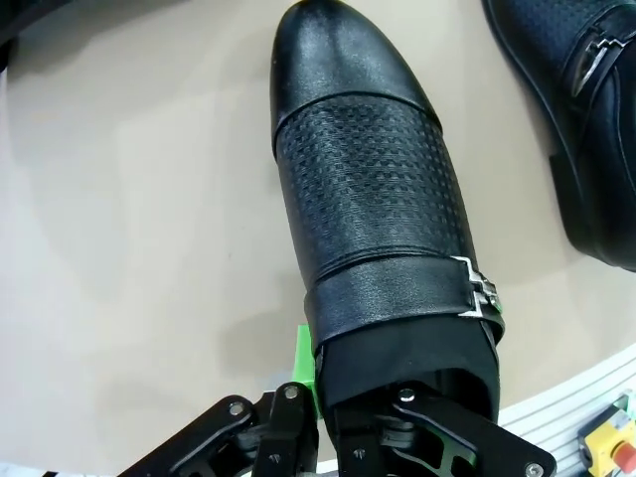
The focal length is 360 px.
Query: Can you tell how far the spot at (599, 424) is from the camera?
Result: 13.6 inches
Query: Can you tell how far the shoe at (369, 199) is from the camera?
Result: 5.1 inches
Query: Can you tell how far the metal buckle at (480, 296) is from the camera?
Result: 4.7 inches
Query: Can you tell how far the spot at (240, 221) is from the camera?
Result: 7.7 inches
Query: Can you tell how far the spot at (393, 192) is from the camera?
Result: 5.1 inches
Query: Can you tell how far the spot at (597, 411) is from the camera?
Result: 14.3 inches
